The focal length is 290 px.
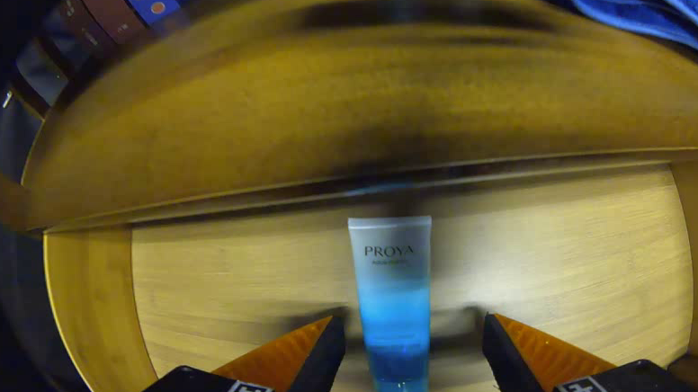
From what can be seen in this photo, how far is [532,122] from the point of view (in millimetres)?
57

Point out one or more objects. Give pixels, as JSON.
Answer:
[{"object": "white-to-blue cosmetic tube", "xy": [393, 302]}, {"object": "wooden drawer", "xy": [101, 302]}]

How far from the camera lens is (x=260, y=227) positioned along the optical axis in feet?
0.653

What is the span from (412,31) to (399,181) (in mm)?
56

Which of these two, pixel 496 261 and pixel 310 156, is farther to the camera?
pixel 496 261

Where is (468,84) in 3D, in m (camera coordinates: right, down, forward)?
(0.028, -0.033, 0.065)

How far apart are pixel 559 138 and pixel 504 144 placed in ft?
0.048

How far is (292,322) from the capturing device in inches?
6.93

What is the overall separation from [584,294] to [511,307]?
5.4 centimetres

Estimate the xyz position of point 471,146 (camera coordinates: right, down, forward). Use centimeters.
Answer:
(2.6, -1.3, 5.9)

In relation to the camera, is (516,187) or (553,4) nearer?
(553,4)

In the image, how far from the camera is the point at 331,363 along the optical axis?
0.126 metres

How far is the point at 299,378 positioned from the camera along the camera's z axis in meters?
0.085

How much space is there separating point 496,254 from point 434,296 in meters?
0.048

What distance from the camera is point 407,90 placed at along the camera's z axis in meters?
0.068

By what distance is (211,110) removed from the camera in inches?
3.27

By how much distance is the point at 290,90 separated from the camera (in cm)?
7.7

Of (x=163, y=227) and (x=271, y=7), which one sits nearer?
(x=271, y=7)
